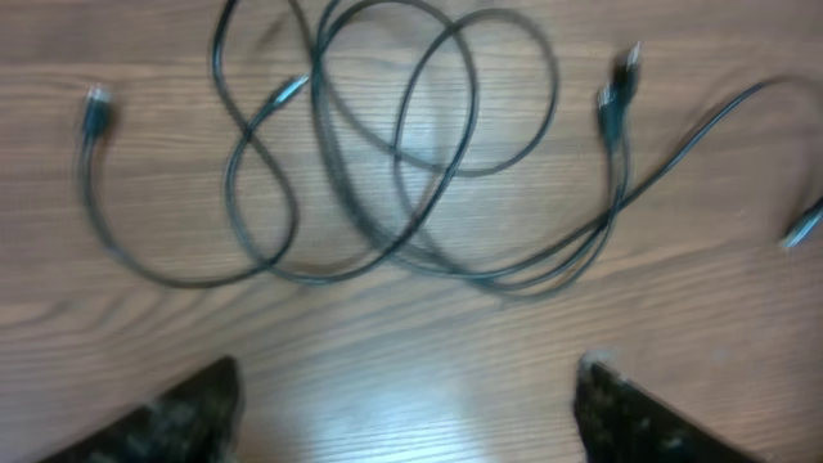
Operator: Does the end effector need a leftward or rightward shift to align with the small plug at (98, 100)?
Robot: left
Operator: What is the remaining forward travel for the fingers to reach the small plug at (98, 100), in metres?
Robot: 0.222m
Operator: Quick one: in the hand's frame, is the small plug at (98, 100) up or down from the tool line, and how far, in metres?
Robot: 0.029m up
